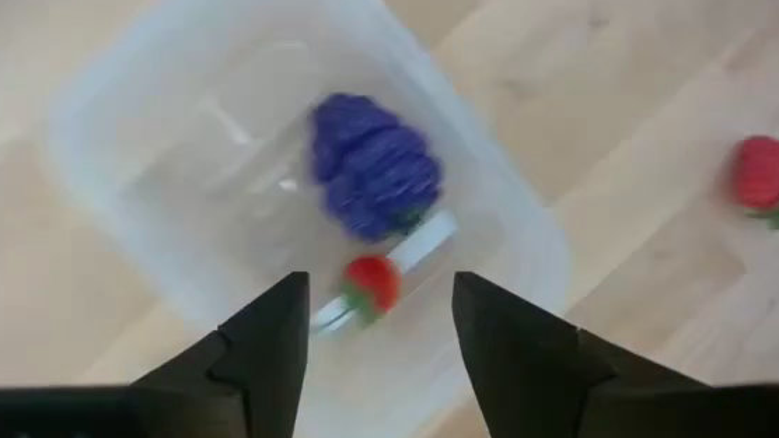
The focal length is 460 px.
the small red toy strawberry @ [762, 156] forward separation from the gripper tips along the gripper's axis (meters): 0.108
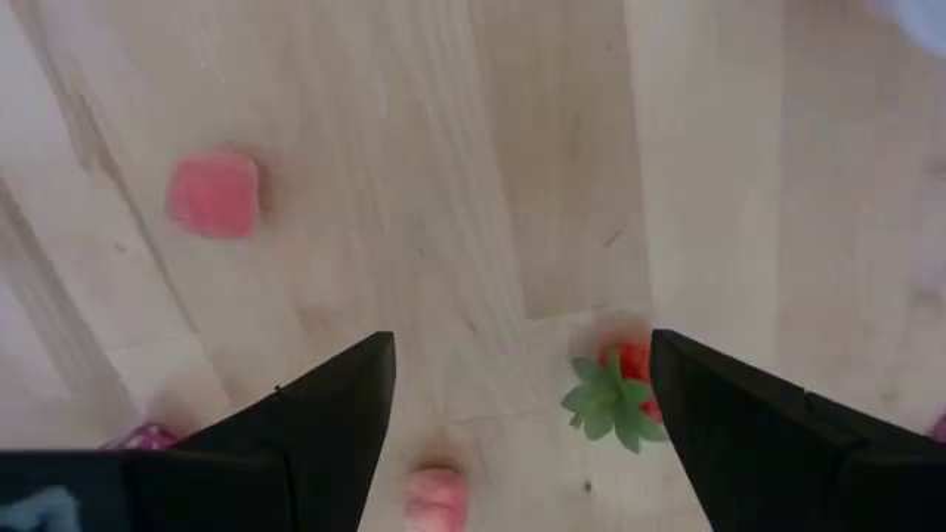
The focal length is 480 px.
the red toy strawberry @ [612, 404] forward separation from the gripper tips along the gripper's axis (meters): 0.069
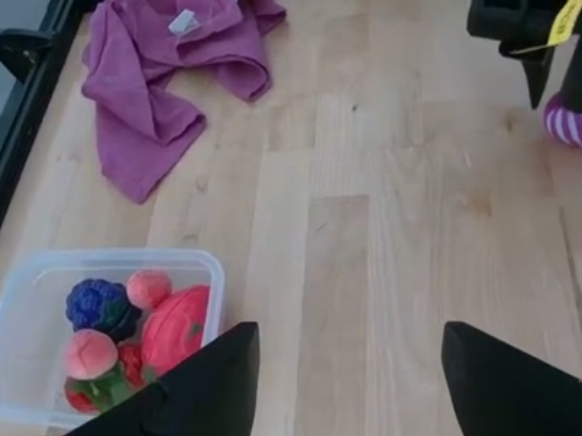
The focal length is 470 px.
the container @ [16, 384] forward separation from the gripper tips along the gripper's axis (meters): 0.194
